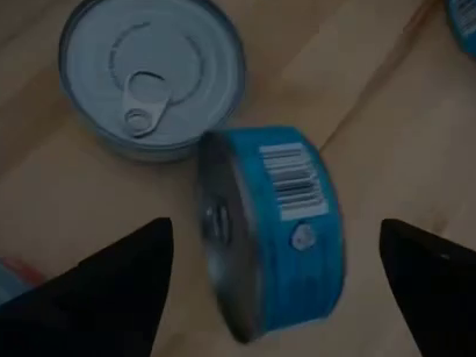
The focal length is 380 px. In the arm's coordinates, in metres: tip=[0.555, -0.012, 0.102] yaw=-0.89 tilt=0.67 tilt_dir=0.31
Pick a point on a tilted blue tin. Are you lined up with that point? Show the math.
Tilted blue tin: at (273, 233)
Spot straight below the gripper: (272, 240)
Gap right in the image: about 0.000 m
Gap up in the image: about 0.002 m
Image right, in the arm's axes = (cos(yaw), sin(yaw)) = (cos(-0.89), sin(-0.89)) = (0.629, -0.777)
Image up, in the arm's axes = (-sin(yaw), cos(yaw)) = (0.777, 0.629)
Move = gap right * image right + gap up * image up = 0.000 * (0.629, -0.777) + 0.002 * (0.777, 0.629) = (0.002, 0.001) m
New position = tip + move = (0.555, -0.012) + (0.002, 0.001) = (0.557, -0.011) m
Distance to move = sqrt(0.002^2 + 0.001^2) = 0.002 m
Lined up (within 0.02 m)? 0.002 < 0.02, so yes
